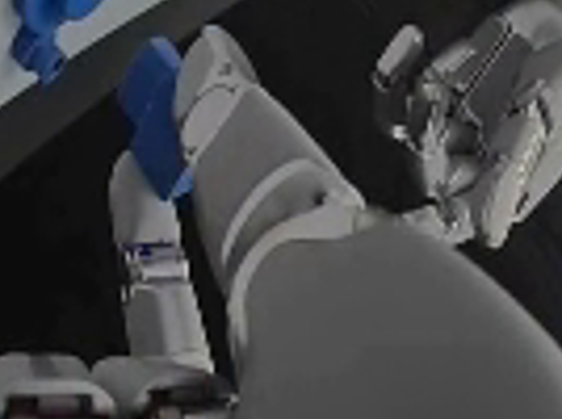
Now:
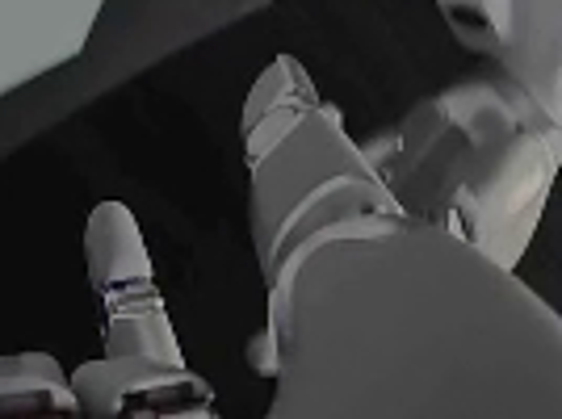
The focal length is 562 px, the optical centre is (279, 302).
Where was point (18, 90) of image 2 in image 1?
[128, 26]
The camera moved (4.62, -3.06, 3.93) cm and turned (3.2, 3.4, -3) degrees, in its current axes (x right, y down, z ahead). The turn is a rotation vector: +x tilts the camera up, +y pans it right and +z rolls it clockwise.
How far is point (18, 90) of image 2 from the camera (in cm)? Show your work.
Match in image 1: (128, 26)
Lens distortion: too large to triangulate
Depth ~ 32.0 cm
